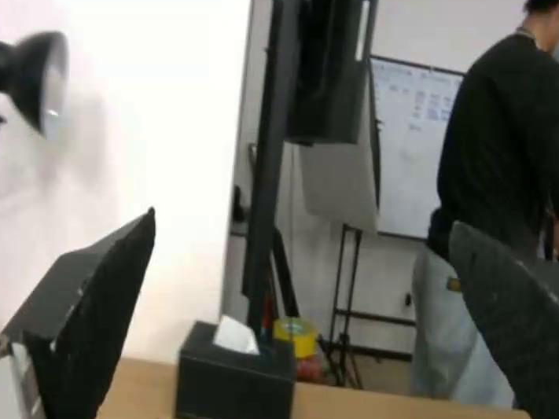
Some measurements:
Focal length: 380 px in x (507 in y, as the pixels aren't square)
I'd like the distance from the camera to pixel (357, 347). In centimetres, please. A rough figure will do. 306
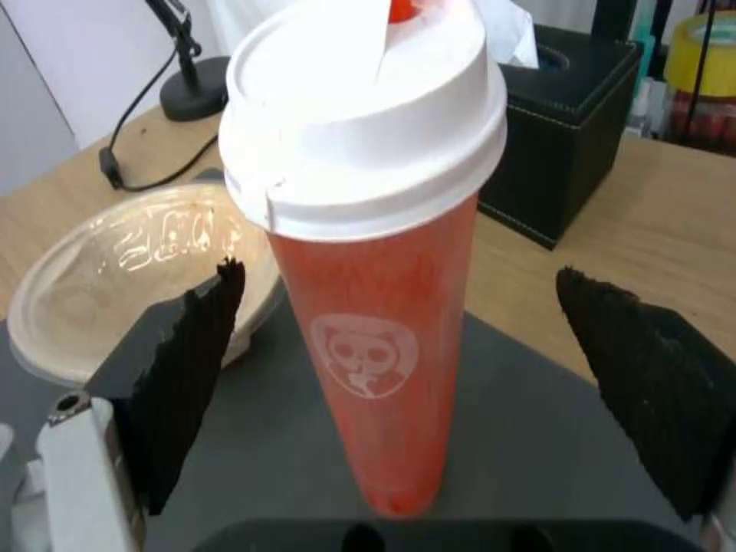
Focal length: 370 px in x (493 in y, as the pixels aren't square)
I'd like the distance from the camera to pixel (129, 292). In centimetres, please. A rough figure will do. 30
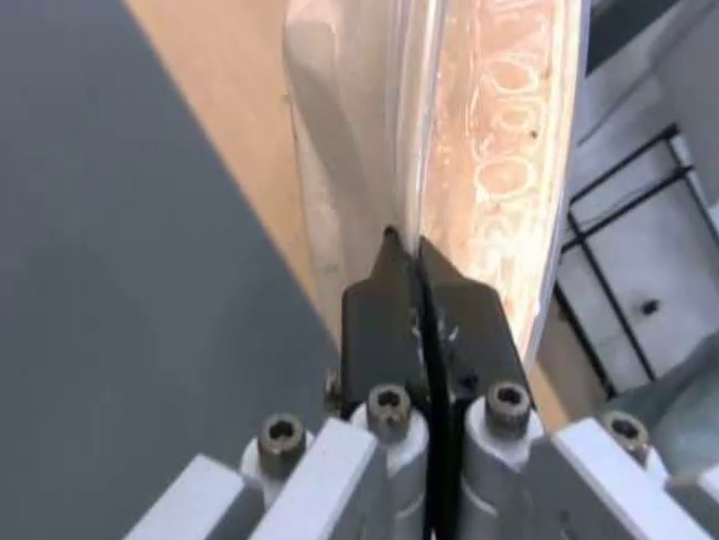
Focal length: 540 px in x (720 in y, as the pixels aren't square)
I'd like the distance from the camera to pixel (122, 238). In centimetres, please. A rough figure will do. 31
